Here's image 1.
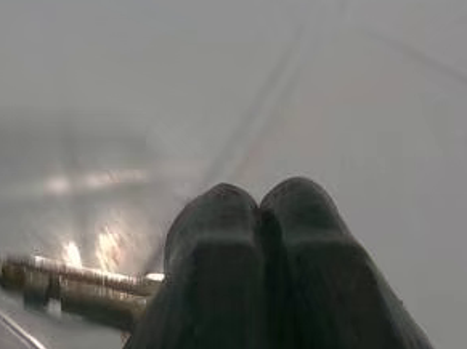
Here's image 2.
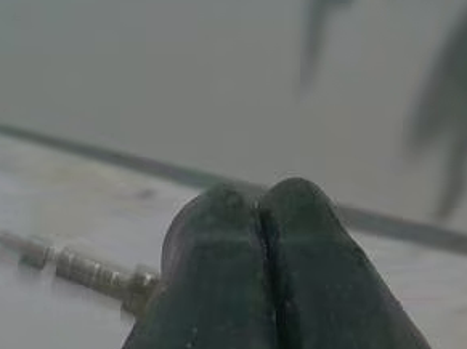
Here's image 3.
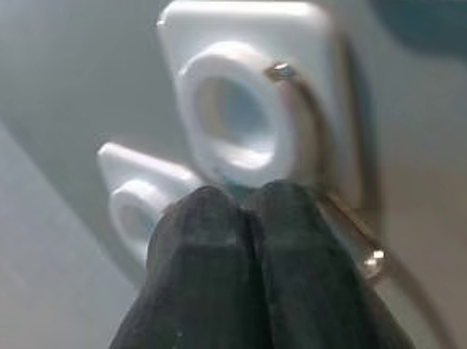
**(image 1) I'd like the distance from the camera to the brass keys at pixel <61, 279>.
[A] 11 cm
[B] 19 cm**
[A] 11 cm

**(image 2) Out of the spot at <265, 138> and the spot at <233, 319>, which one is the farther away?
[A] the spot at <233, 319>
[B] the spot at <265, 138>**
[B] the spot at <265, 138>

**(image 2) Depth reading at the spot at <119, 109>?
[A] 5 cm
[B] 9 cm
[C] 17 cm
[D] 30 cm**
[D] 30 cm

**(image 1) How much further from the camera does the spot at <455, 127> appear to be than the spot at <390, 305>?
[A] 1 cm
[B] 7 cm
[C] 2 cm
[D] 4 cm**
[B] 7 cm

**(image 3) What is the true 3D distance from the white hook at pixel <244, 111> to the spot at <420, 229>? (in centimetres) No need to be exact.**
4 cm

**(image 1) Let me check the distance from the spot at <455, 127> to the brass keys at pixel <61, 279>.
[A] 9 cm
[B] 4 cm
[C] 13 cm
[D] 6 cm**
[A] 9 cm

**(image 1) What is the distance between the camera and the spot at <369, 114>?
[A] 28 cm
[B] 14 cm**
[B] 14 cm

